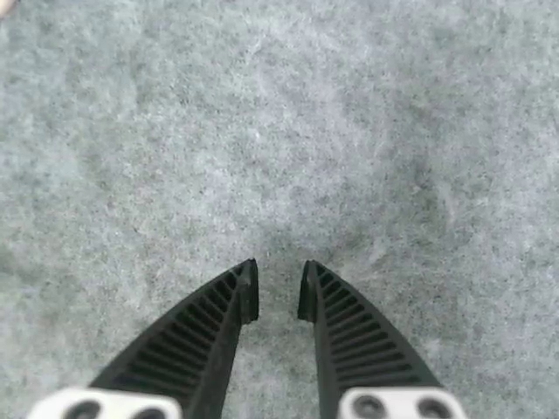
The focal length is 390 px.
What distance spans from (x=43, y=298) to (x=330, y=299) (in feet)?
0.323

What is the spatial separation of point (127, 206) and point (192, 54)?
0.063m

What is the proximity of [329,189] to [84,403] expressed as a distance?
0.109 m

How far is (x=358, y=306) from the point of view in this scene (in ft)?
0.374

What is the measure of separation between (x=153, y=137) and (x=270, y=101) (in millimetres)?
47

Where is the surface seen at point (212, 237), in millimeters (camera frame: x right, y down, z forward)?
(-28, 10, 147)

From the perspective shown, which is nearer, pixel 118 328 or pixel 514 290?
pixel 118 328

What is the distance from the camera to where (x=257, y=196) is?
151 millimetres

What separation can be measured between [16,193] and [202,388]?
107mm

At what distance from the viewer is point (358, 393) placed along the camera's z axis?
7.8 cm

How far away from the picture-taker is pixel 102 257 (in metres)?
0.140

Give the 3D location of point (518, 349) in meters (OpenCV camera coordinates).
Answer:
(0.092, 0.056, 0.158)

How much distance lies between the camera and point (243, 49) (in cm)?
15.5

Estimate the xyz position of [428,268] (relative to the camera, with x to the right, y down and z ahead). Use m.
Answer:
(0.056, 0.023, 0.156)

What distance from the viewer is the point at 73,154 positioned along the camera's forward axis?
142 mm

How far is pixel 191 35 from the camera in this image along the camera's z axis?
15.2 centimetres

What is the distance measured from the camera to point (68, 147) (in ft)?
0.467

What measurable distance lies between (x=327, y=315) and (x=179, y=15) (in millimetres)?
124

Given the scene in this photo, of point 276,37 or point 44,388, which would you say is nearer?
point 44,388

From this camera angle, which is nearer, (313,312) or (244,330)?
(313,312)

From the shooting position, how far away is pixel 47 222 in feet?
0.456
